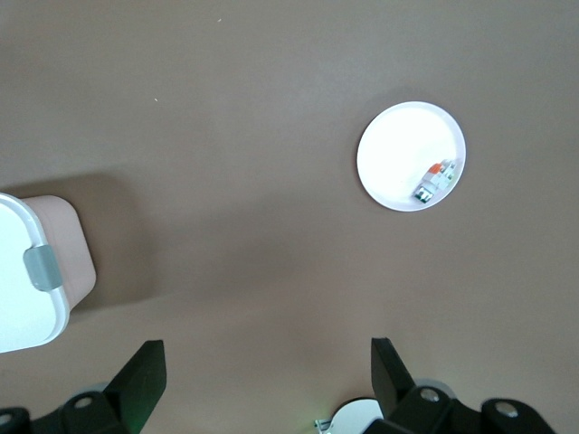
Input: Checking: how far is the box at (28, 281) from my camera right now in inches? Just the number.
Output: 19.5
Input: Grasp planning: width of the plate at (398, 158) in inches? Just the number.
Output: 7.3
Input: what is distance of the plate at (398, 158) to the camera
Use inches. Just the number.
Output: 23.9
